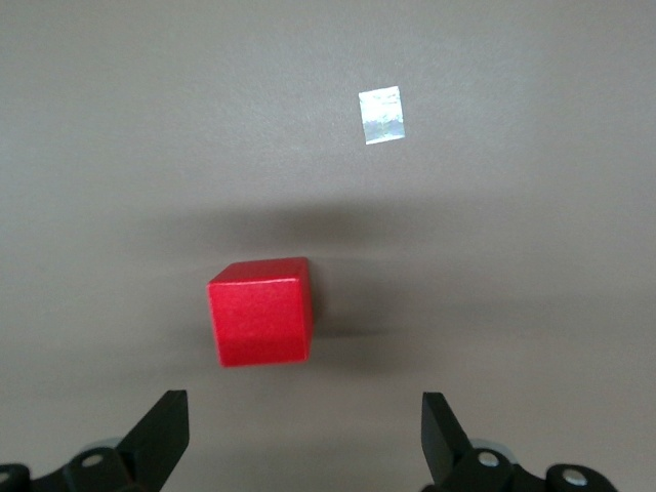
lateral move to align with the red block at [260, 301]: left by 2.6 centimetres
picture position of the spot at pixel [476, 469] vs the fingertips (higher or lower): lower
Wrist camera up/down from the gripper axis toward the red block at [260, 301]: up
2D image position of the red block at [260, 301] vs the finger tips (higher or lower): higher
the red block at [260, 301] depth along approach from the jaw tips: 4.4 centimetres
